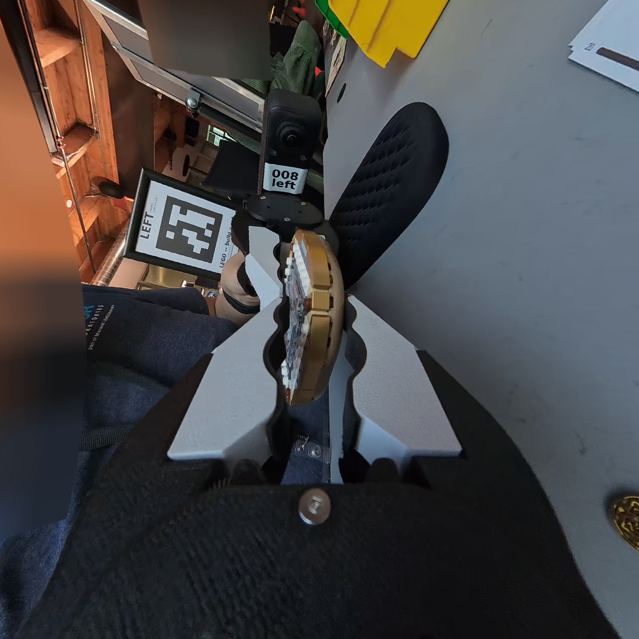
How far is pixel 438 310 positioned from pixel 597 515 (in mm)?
110

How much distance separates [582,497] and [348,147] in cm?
46.0

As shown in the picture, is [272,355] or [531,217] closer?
[272,355]

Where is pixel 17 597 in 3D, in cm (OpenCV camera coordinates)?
(-19.3, 17.7, 17.1)

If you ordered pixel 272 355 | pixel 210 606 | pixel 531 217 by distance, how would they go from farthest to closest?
pixel 531 217
pixel 272 355
pixel 210 606

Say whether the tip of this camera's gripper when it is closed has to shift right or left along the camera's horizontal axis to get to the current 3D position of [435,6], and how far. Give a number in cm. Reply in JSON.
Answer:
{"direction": "right", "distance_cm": 10.9}

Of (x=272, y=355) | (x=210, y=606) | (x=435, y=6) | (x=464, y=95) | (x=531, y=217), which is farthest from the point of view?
(x=435, y=6)

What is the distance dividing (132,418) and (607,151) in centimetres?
35.8

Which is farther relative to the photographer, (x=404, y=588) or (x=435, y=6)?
(x=435, y=6)

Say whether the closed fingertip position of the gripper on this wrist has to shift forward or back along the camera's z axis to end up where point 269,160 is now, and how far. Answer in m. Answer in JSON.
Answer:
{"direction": "forward", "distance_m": 0.080}

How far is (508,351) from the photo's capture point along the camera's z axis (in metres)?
0.126

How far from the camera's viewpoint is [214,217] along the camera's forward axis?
79.9 centimetres

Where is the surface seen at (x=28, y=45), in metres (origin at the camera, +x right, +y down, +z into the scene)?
(-2.819, -2.658, 2.600)

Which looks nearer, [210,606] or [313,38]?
[210,606]

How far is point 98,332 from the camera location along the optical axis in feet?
0.946

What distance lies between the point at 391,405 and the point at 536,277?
0.337 ft

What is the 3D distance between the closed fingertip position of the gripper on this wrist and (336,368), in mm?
141

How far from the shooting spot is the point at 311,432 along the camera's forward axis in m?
0.258

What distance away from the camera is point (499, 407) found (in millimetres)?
124

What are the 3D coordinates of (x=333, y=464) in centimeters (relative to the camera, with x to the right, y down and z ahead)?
(1.3, 13.0, 24.0)

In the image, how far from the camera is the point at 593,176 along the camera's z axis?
11.2cm

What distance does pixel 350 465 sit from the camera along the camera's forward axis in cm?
21.4

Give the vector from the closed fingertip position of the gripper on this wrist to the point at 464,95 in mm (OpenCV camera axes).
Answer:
(108, -153, 45)

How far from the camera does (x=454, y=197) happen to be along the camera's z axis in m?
0.182

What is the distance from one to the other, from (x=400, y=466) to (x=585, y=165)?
0.148 metres

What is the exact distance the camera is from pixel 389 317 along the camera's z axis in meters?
0.217

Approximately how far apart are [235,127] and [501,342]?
69.6 centimetres
